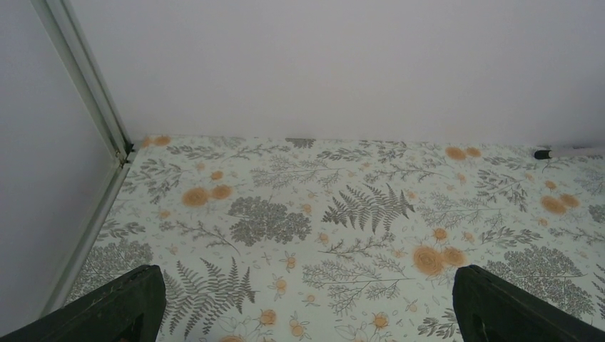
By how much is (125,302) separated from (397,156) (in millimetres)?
567

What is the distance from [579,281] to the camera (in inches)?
17.17

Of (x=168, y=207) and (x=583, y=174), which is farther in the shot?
(x=583, y=174)

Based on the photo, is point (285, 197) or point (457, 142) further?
point (457, 142)

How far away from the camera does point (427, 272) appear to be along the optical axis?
0.429 metres

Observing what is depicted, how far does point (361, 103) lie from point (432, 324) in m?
0.363

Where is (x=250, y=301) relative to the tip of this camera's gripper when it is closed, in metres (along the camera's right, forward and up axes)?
(-0.068, 0.290, -0.129)

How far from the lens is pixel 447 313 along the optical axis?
39.2cm

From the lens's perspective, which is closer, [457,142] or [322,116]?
[322,116]

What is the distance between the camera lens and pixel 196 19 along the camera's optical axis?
441mm

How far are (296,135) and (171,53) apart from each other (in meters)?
0.256

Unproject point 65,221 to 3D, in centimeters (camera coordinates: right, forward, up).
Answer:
(-34.4, 44.2, -7.4)

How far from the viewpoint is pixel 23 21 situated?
37.0cm

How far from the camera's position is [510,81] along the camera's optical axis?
21.03 inches

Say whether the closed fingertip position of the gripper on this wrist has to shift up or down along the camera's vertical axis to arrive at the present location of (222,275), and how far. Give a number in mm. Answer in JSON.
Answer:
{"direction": "down", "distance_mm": 104}

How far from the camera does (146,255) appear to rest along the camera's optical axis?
16.41 inches

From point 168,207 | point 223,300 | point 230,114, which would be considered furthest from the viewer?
point 230,114

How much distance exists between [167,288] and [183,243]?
6.6cm

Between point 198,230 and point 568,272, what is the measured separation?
1.777ft

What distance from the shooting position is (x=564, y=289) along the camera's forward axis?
0.425 metres

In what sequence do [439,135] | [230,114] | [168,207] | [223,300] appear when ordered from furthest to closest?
[439,135], [230,114], [168,207], [223,300]

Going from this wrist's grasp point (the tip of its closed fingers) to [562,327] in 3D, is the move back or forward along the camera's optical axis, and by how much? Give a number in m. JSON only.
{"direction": "back", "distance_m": 0.038}

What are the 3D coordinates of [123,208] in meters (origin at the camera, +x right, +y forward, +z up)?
(-0.274, 0.466, -0.058)

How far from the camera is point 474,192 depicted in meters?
0.542

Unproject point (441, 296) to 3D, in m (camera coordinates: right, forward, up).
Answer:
(0.182, 0.406, -0.168)

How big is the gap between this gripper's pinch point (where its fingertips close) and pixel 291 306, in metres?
0.320

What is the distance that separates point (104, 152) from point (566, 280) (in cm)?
75.9
